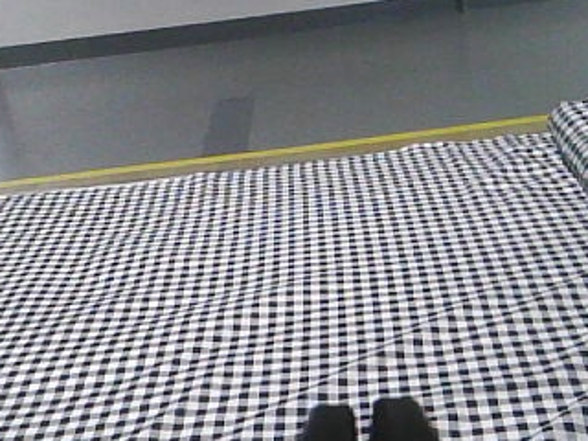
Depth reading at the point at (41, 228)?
144.8 centimeters.
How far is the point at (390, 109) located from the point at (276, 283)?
231.0 centimeters.
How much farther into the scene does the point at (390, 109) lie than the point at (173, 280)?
216.5 centimeters.
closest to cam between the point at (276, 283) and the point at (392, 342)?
The point at (392, 342).
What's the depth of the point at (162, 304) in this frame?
114.6 centimeters.
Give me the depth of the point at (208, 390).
95.1 centimeters.
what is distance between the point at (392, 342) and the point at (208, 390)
20.2 centimeters.
